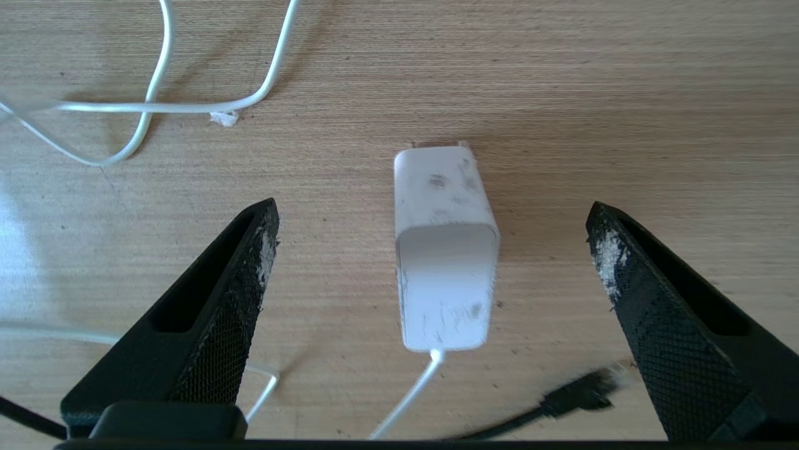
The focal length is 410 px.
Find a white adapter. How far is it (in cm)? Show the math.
Position in the image: (447, 275)
Endpoints: (396, 250), (499, 245)
Apparent size = √((499 - 396)² + (250 - 245)²) = 103 px
Physical size ≈ 2.9 cm
Depth = focal length × physical size / apparent size = 410 × 2.9 / 103 = 11.5 cm
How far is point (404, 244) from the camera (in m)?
0.113
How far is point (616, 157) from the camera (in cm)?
16.0
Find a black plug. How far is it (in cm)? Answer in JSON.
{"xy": [583, 390], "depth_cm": 18.9}
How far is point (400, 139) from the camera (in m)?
0.155
